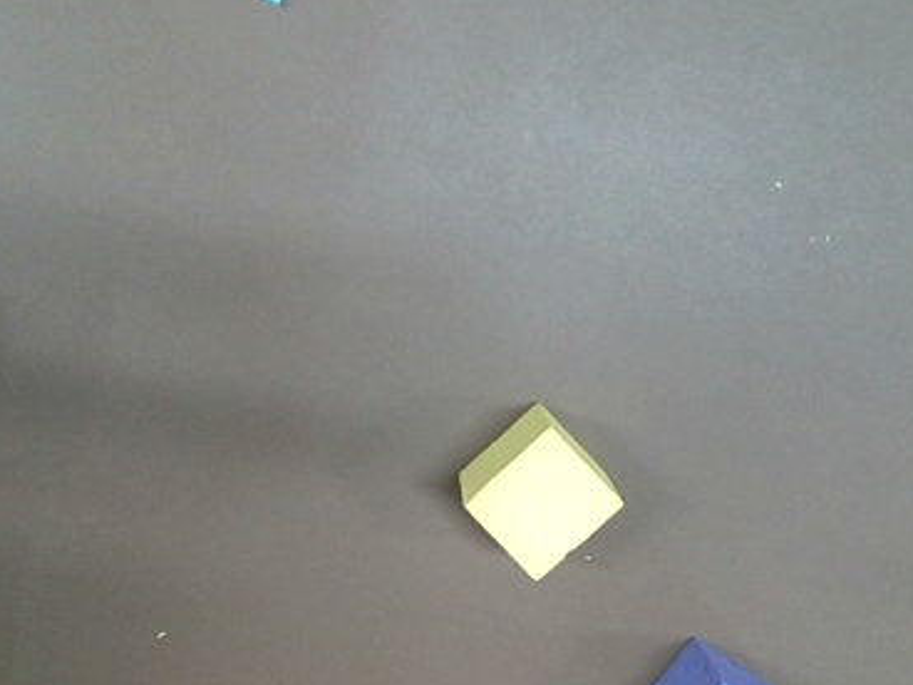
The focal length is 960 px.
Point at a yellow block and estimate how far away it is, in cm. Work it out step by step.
Pixel: (542, 497)
Endpoints: (491, 535), (584, 450)
Size in pixels = sqrt((584 - 491)^2 + (535 - 450)^2) = 126 px
True size: about 6.6 cm
Depth = focal length * true size / size in pixels = 960 * 6.6 / 126 = 50.3 cm
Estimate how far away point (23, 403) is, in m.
0.55
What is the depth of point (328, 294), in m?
0.53
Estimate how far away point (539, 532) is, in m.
0.50
